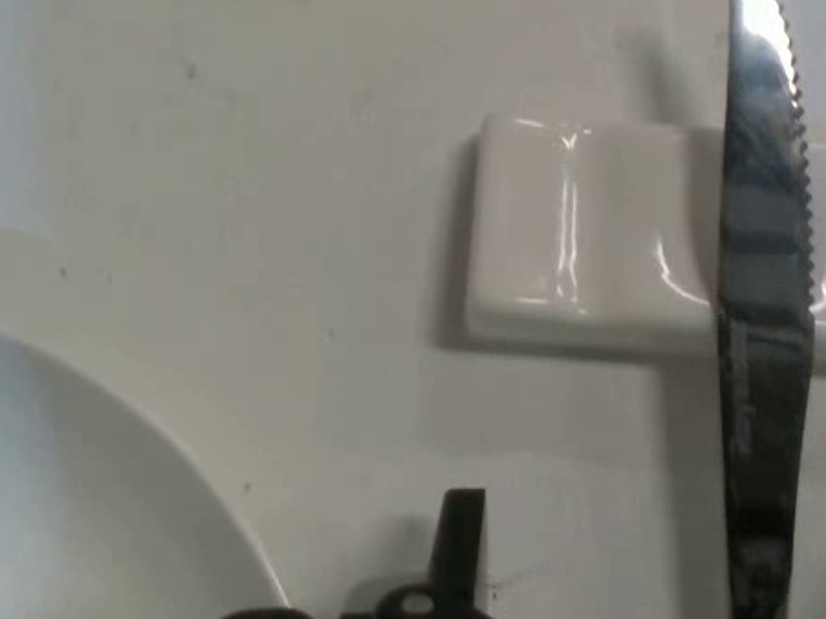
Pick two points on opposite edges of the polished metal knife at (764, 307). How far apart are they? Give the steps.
Physical span ≈ 1.6 cm
Opposite edges: (718, 307), (810, 307)
Span in the image = 810 - 718 = 92 px
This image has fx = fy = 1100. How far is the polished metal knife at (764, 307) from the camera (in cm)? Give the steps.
Distance = focal length · physical span / span in the image = 1100 · 1.6 / 92 = 19.1 cm
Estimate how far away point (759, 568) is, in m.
0.197
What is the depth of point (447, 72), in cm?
22.2
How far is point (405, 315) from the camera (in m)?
0.211
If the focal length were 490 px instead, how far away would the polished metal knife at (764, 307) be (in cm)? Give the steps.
Distance = focal length · physical span / span in the image = 490 · 1.6 / 92 = 8.5 cm
